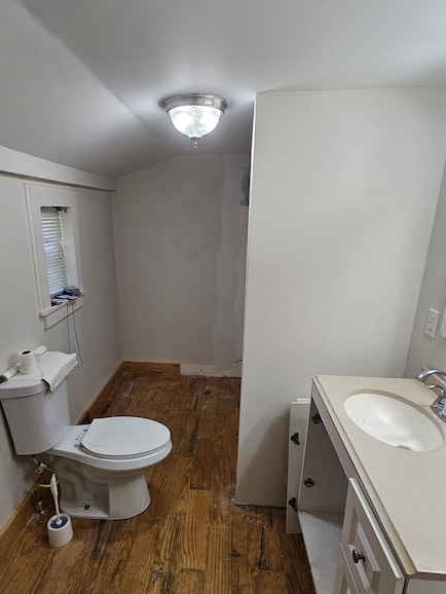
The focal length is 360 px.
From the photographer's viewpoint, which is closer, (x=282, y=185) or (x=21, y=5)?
(x=21, y=5)

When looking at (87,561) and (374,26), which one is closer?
(374,26)

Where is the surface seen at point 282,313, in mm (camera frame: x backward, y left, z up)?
(-1728, -275, -92)

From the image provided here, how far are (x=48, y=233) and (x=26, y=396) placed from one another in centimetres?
110

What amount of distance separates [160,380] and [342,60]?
281 cm

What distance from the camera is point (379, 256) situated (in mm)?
1658

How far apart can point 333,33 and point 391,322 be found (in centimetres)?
116

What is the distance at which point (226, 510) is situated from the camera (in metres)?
1.90

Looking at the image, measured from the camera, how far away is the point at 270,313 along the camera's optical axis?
1.73 metres

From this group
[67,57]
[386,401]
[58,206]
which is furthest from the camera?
[58,206]

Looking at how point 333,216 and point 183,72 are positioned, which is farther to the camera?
point 333,216

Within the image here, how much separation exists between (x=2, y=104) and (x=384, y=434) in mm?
1786

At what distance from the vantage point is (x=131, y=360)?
138 inches

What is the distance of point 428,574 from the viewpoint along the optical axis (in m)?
0.70

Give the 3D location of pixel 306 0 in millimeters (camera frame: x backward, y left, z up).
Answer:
(-900, -186, 665)

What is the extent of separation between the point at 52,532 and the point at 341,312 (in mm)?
1728

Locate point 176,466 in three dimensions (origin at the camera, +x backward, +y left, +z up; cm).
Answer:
(-222, 30, -110)

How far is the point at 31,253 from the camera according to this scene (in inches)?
73.5

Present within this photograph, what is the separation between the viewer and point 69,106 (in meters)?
1.46

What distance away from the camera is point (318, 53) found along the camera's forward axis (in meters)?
1.20

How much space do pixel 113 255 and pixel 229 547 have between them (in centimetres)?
244

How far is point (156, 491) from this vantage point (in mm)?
2002

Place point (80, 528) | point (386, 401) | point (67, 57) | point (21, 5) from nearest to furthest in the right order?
point (21, 5) < point (67, 57) < point (386, 401) < point (80, 528)
